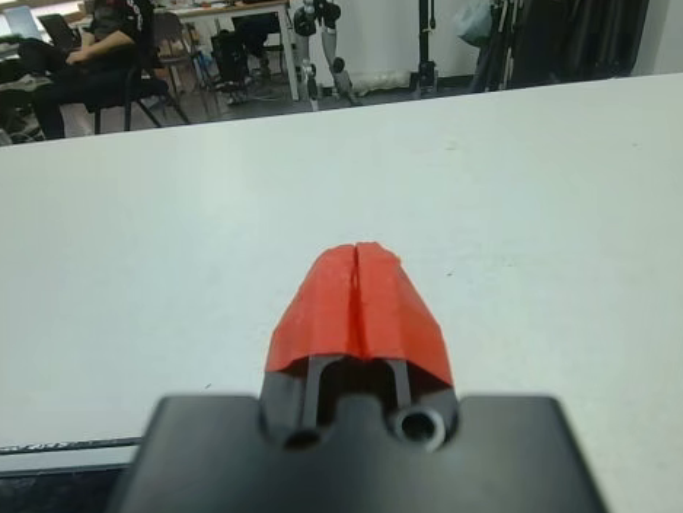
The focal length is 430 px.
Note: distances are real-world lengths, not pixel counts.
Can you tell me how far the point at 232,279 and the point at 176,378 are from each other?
0.297 feet

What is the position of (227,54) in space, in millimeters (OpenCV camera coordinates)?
(-860, -1522, 3468)

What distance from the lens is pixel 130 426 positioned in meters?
0.198

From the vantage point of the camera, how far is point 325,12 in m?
2.554

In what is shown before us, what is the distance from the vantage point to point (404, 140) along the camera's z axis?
0.515 m

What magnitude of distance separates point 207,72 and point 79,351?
366.0 centimetres

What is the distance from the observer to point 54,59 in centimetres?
233.6

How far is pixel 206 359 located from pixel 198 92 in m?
3.660

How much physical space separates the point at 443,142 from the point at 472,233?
21.3 cm

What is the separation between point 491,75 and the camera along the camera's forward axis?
2385 millimetres

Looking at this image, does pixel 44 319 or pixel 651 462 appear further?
pixel 44 319

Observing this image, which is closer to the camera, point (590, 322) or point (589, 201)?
point (590, 322)

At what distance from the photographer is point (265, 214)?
382 millimetres

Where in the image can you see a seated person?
(101,18)

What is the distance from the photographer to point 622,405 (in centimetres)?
17.5

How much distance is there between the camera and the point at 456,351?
21.3 centimetres

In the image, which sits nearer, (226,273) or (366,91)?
(226,273)

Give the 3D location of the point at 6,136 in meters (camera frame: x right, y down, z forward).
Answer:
(-2.102, -0.749, 2.836)
